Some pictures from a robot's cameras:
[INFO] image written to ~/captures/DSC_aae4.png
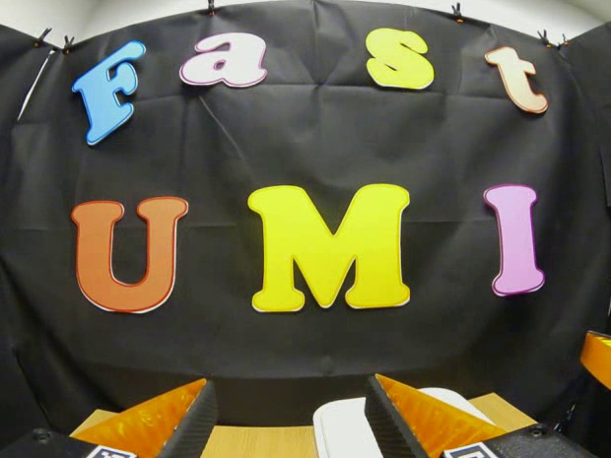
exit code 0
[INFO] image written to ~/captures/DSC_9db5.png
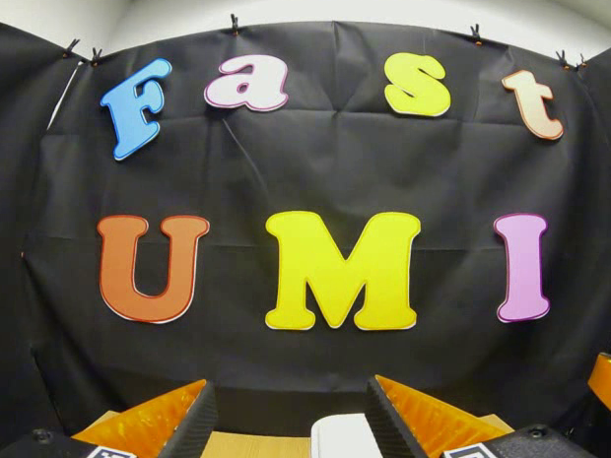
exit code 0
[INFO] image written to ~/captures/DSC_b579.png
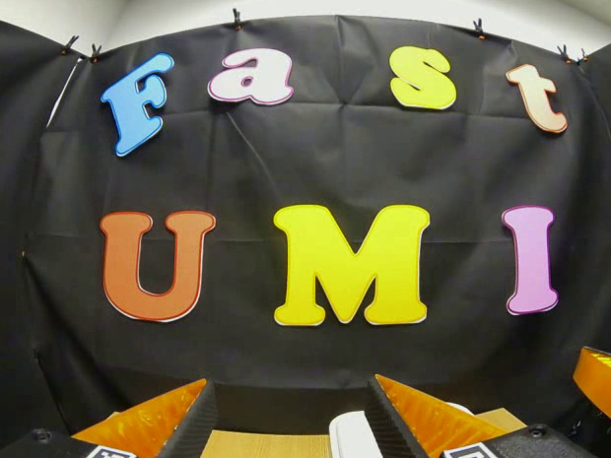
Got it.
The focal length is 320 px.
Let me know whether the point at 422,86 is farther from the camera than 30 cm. yes
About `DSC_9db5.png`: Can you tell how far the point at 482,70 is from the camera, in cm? 72.2
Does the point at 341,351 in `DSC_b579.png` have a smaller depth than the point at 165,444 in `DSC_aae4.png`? no
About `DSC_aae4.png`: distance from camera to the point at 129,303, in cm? 58.7
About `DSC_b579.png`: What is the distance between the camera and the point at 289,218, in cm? 65.0
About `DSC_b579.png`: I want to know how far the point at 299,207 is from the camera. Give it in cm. 65.3
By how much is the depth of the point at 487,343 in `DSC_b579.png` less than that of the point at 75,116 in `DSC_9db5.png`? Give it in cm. 10.8
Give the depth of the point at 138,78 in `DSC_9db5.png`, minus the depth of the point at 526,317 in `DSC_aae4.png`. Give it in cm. 13.0
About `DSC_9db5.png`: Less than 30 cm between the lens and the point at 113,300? no
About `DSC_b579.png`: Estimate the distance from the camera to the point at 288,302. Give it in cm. 62.7
